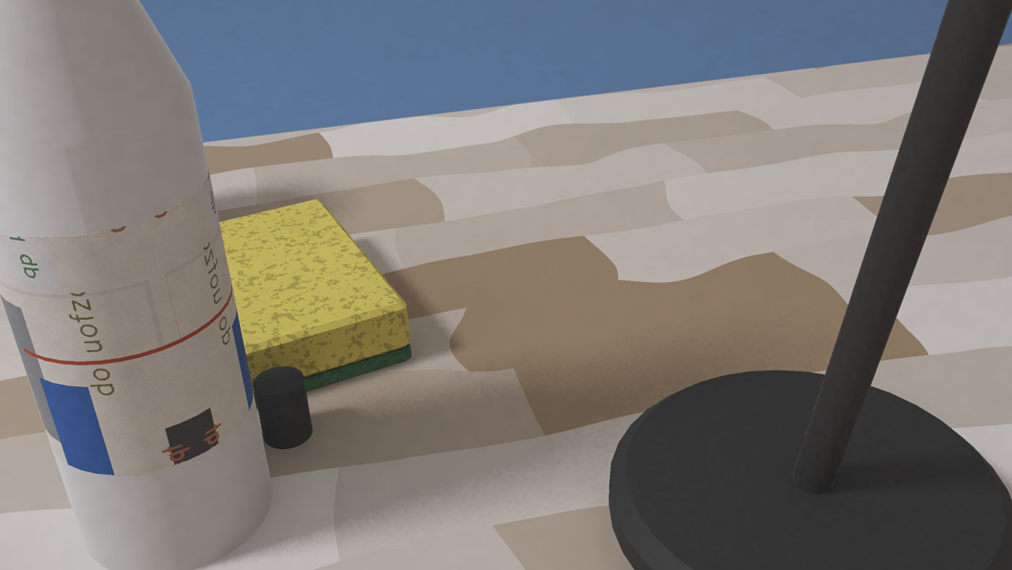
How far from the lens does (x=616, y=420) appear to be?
0.36 meters

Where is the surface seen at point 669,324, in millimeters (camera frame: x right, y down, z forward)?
(66, 16, 414)

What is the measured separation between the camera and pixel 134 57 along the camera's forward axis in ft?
0.80

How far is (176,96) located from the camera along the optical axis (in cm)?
25.5

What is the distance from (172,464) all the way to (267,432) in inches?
2.63

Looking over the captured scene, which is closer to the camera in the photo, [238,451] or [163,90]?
[163,90]

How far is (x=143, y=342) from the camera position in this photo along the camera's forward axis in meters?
0.27

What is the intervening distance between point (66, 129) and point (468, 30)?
291.9 cm

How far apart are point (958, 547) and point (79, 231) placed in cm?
24.5

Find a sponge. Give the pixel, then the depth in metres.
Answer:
[311,296], 0.392 metres

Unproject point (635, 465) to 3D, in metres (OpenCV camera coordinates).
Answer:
(0.040, 0.056, 0.313)

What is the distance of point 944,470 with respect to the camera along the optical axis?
30.6 centimetres

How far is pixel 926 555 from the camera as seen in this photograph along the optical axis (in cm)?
27.7

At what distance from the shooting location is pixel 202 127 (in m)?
2.45

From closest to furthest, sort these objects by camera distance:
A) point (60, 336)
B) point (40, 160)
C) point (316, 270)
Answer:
point (40, 160), point (60, 336), point (316, 270)

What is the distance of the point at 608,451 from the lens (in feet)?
1.14

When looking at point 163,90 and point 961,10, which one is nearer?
point 961,10

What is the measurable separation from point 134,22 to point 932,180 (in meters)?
0.19
